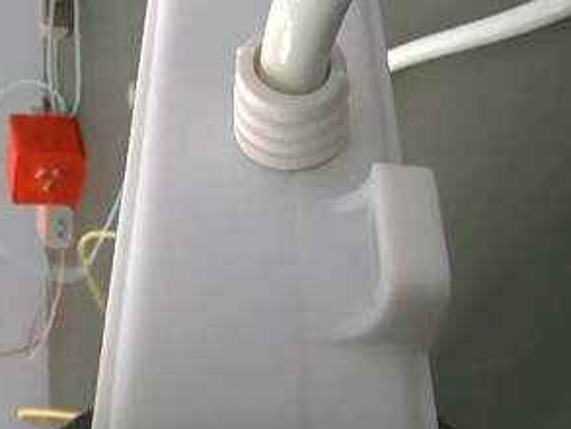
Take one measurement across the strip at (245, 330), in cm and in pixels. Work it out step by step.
Actual size ≈ 3.3 cm
Endpoints: (105, 322), (434, 341)
Size in the image = √((434 - 105)² + (341 - 322)²) = 330 px
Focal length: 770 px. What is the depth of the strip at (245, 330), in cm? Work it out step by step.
Distance = focal length × actual size / size in the image = 770 × 3.3 / 330 = 7.7 cm
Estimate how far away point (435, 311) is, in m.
0.07
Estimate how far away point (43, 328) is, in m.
0.95
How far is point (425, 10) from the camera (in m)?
0.24
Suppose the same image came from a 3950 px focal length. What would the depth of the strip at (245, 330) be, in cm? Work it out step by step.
Distance = focal length × actual size / size in the image = 3950 × 3.3 / 330 = 39.5 cm
